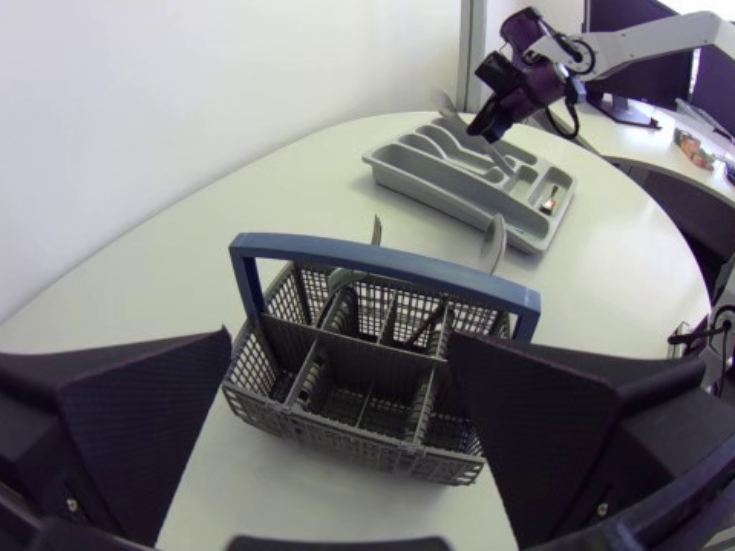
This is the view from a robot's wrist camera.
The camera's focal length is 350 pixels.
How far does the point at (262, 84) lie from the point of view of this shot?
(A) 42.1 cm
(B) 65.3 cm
B
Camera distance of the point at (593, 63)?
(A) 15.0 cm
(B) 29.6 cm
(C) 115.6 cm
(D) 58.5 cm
B
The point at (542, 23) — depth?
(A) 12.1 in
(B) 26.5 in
A
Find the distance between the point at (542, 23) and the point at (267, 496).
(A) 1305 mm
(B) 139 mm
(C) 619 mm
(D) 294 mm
C
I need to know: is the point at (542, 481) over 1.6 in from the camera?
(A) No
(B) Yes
B
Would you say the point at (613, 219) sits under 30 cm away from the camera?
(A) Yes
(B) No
B
